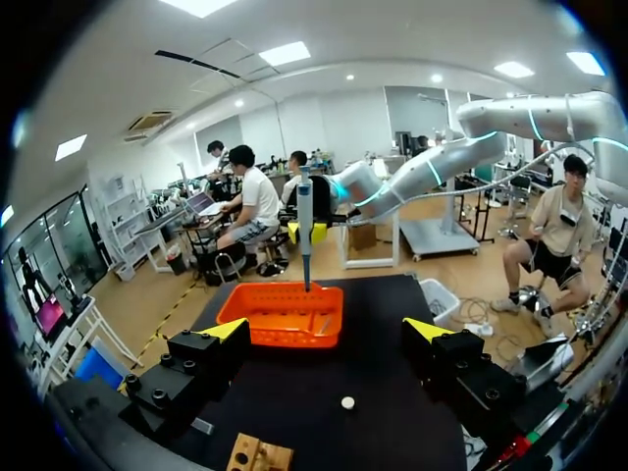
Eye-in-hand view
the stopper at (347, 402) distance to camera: 0.9 ft.
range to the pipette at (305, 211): 1.1 ft.
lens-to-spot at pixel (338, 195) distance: 1.7 ft.
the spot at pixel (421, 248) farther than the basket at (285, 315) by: 4.5 ft.
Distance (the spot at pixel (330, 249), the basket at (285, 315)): 6.2 ft.
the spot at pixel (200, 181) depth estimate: 9.0 ft.
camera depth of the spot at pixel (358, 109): 13.5 ft.
